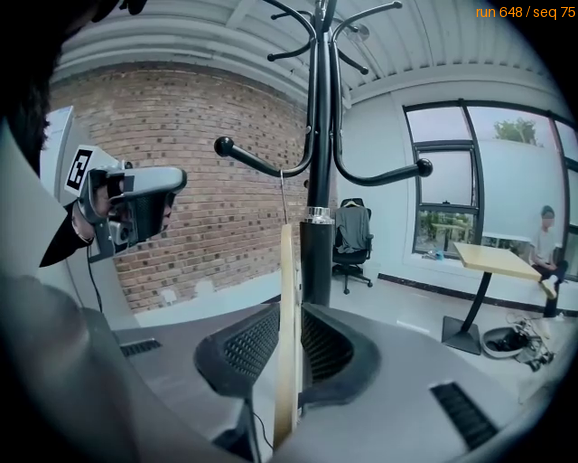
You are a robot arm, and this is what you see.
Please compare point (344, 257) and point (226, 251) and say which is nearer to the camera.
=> point (226, 251)
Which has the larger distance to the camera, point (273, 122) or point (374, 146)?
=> point (374, 146)
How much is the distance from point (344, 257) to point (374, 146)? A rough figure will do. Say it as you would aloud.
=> five feet
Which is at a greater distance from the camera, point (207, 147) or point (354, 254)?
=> point (354, 254)
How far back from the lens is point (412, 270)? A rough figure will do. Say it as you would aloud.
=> five feet
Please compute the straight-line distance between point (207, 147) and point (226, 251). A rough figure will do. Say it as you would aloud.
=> three feet
